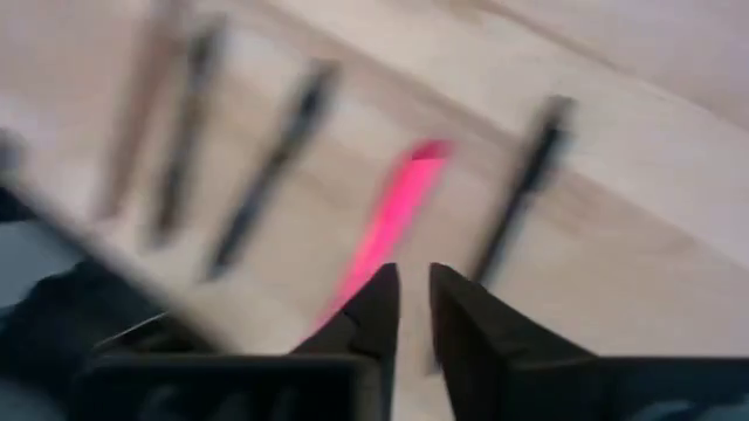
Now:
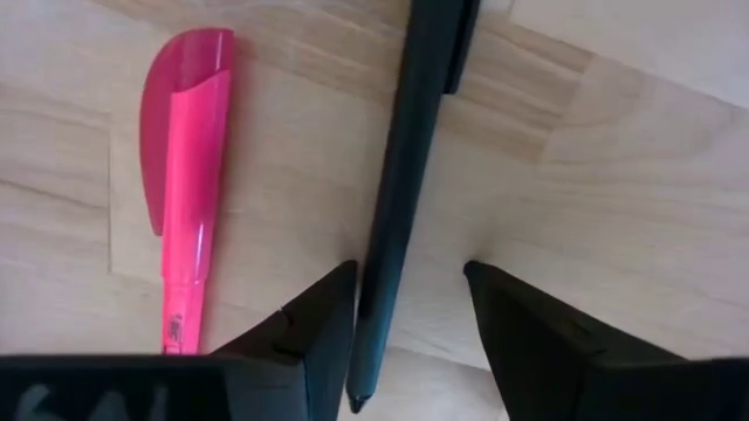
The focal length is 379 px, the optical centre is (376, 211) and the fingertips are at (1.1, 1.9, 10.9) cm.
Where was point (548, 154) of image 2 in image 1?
[581, 234]
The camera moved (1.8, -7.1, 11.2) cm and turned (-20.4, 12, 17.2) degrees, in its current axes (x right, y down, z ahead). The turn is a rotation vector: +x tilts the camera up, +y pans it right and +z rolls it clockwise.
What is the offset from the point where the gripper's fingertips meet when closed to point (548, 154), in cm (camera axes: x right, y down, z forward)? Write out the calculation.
Same point in image 1: (581, 234)
Lens distortion: small
Without the rotation = (581, 234) rotated by (20.4, -12, -17.2) degrees = (476, 51)
Shift in y = 51 - 154 = -103 px
Pixels from centre = 51 - 211 = -160 px
Depth = (focal length * move down - pixels from centre * move ahead) / shift = (379 * (-7.1) - (-160) * 11.2) / (-103) = (-2690.9 - (-1792)) / (-103) = -898.9 / (-103) = 8.7 cm
Right of the camera = (x - centre x) * depth / focal length = (548 - 376) * 8.7 / 379 = 3.9 cm
Down from the camera = (y - centre y) * depth / focal length = (154 - 211) * 8.7 / 379 = -1.3 cm
Offset = (right, down, depth) - fingertips = (3.9, -1.3, 8.7) - (1.1, 1.9, 10.9) = (2.8, -3.2, -2.2) cm
Between the fingers? no
